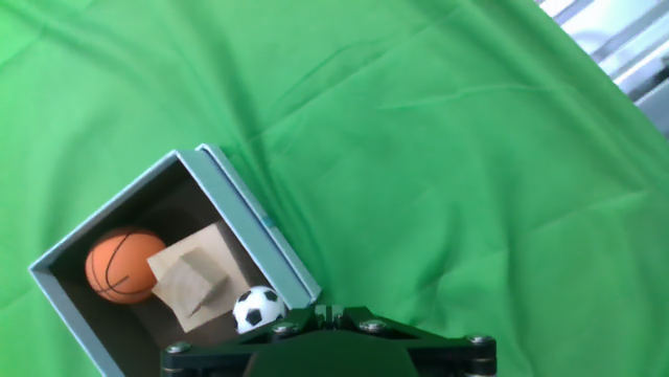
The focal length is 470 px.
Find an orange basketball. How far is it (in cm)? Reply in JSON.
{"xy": [123, 266], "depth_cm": 34.9}
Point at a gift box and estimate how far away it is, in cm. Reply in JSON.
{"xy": [261, 226], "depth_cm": 37.6}
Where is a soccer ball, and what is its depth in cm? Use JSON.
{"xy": [257, 308], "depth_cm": 30.7}
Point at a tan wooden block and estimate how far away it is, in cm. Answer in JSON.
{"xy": [197, 278], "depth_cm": 31.0}
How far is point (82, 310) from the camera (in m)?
0.364
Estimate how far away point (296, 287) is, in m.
0.356
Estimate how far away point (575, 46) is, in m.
0.357
